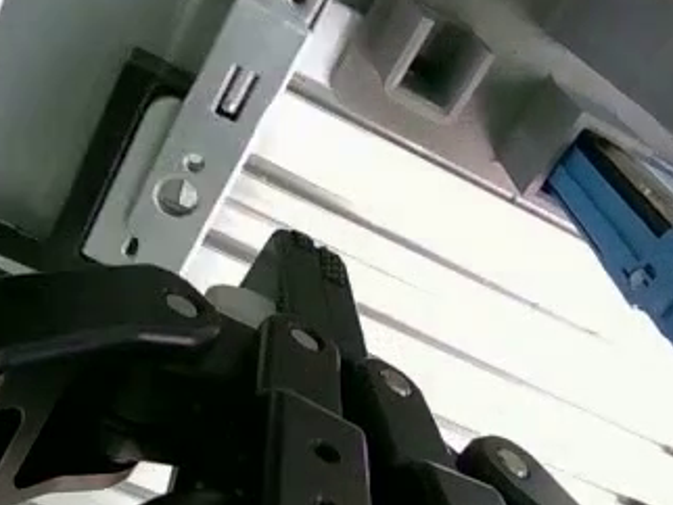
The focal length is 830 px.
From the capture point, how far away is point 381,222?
381mm

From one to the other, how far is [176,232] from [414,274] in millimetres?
220

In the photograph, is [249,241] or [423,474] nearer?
[423,474]

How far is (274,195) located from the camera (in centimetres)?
37.1

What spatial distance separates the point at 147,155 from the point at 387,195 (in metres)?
0.205

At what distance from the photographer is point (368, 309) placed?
401 mm

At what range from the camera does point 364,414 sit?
118 mm

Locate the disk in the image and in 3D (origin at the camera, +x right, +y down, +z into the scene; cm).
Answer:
(640, 249), at (9.0, 0.0, 26.0)

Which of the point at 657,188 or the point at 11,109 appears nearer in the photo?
the point at 11,109

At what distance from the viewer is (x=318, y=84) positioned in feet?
1.150

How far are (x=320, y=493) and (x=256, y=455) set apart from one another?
0.010 metres

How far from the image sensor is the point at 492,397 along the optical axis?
16.90 inches

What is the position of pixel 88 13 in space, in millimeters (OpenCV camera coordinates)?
(-53, -51, 178)

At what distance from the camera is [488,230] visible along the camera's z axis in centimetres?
38.7

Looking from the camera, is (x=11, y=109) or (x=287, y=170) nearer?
(x=11, y=109)

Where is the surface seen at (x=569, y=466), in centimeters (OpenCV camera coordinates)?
(12.5, 11.6, 45.4)

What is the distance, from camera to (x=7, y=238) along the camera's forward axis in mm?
194

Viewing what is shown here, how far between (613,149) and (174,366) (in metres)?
0.254
